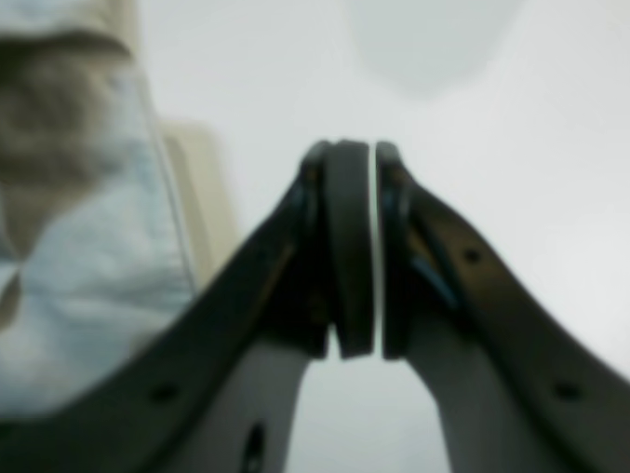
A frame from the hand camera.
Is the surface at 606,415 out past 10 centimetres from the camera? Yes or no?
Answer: no
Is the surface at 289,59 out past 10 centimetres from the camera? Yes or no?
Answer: yes
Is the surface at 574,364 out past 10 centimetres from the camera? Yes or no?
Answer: no
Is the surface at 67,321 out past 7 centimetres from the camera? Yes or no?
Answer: yes
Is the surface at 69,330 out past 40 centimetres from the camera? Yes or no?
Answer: no
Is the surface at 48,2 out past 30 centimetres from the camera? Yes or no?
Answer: no
